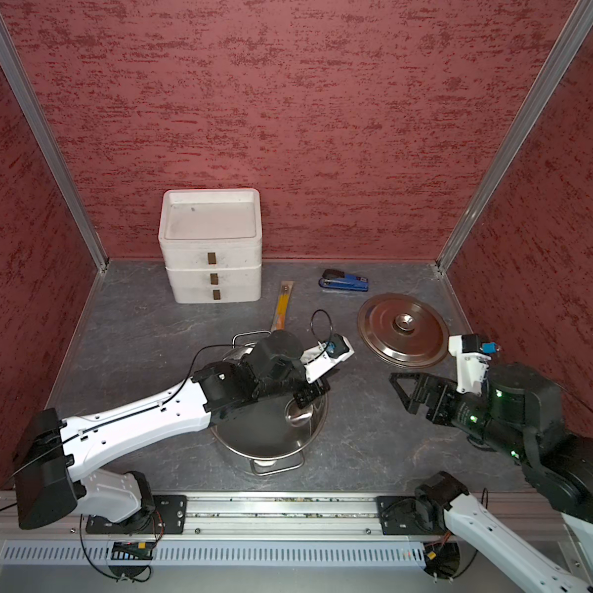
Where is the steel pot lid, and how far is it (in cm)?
(404, 330), 103.8 cm
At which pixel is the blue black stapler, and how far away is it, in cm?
(338, 280), 114.9 cm
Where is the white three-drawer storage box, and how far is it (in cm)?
(210, 240), 93.1 cm
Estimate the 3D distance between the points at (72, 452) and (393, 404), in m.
0.758
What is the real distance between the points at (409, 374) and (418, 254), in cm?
80.4
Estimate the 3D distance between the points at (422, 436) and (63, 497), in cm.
77.3
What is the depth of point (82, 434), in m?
0.427
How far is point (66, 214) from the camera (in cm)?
106.3
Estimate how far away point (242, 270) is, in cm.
100.9
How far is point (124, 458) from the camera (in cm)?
83.0
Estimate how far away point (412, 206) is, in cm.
110.1
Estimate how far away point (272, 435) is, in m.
0.915
